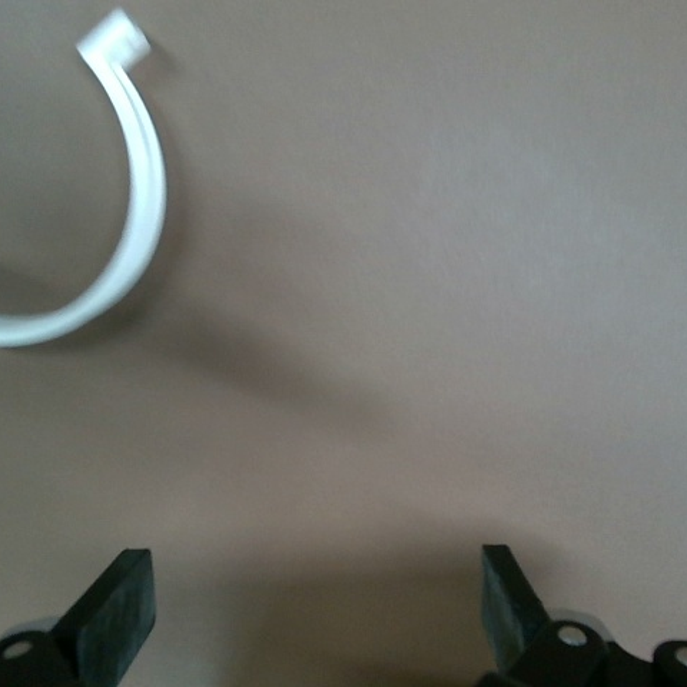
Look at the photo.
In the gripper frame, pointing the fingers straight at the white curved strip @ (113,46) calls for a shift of 9 cm to the left and 19 cm up.
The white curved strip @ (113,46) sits 24 cm from the camera.
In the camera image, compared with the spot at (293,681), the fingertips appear higher.
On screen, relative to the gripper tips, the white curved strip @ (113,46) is higher.
